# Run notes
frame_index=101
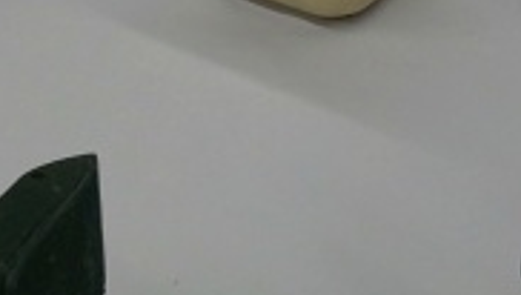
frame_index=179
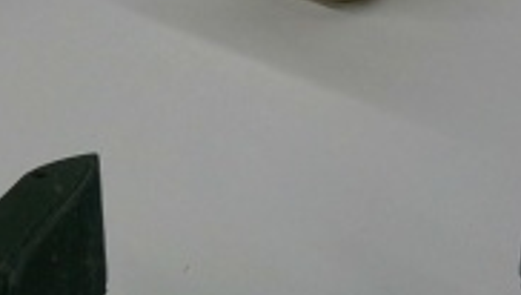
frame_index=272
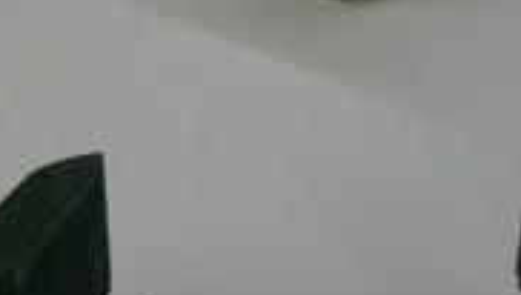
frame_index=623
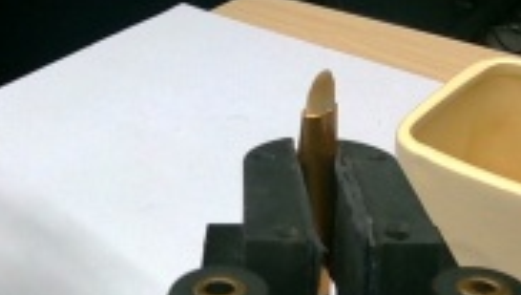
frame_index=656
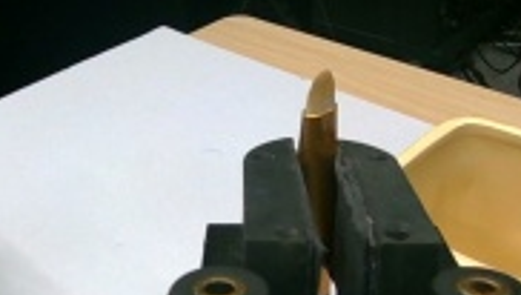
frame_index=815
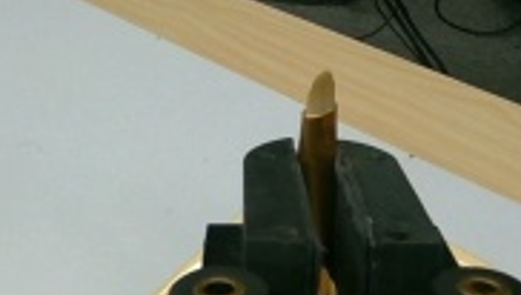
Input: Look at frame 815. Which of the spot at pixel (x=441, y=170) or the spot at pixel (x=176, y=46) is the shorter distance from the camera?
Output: It's the spot at pixel (x=441, y=170).
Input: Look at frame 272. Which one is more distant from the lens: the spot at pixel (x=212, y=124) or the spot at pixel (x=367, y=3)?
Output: It's the spot at pixel (x=367, y=3).
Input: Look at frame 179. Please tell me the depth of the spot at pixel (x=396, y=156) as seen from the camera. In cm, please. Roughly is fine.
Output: I'd estimate 21 centimeters.
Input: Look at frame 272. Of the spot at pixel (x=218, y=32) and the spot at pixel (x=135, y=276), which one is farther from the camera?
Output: The spot at pixel (x=218, y=32), by depth.
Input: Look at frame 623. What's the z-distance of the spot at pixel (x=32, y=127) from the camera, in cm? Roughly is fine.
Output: Its depth is about 50 centimeters.
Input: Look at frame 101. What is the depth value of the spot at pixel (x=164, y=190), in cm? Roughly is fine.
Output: Looks like 21 centimeters.
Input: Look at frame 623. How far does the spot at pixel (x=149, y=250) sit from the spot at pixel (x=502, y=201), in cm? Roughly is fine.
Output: It's about 22 centimeters.
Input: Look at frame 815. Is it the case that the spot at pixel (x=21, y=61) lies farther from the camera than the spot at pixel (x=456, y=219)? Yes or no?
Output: yes
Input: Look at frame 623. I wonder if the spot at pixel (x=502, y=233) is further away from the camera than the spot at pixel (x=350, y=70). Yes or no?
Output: no
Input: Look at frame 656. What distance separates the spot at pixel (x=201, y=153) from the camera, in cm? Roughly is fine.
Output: Looks like 47 centimeters.
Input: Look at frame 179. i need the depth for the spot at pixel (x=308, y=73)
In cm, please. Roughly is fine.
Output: That's 25 centimeters.
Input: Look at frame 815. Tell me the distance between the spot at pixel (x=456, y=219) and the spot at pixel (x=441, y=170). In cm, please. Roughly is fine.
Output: Straight line: 3 centimeters.
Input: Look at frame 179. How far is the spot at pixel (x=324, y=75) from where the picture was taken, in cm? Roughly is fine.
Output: Looks like 25 centimeters.
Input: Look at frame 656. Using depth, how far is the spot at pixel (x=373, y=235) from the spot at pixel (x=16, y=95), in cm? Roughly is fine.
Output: It's about 55 centimeters.
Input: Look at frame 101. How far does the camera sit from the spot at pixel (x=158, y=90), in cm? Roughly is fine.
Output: It's 26 centimeters away.
